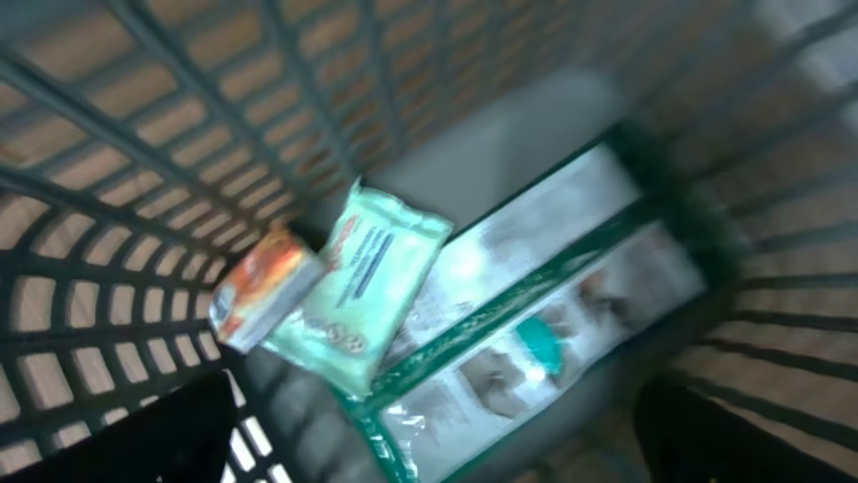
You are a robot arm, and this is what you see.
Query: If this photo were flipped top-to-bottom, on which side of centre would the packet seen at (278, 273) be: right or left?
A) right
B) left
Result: B) left
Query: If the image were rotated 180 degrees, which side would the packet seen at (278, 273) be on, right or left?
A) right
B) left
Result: A) right
